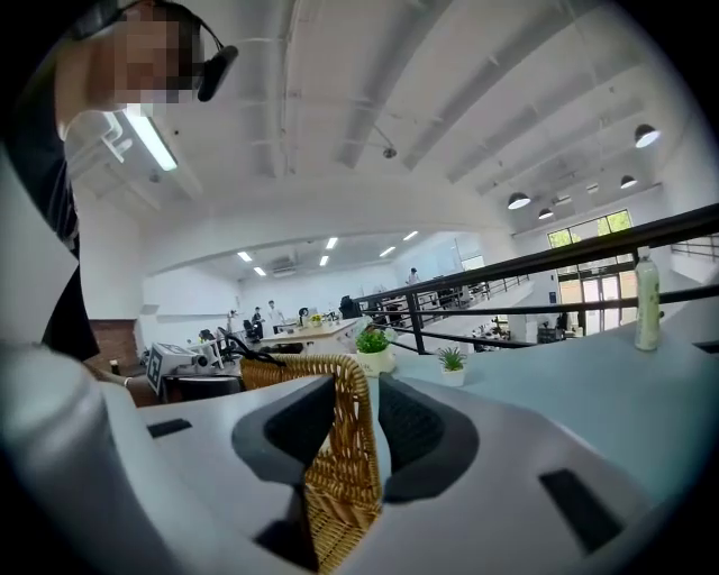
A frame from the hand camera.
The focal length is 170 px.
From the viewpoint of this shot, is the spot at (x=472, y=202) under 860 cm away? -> Yes.
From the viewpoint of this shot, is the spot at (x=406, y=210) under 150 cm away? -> No.
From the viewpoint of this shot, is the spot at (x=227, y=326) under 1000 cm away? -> Yes.
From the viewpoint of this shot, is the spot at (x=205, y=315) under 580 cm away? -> Yes.
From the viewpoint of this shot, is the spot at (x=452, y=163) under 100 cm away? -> No.
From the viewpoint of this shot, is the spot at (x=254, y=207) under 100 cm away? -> No.
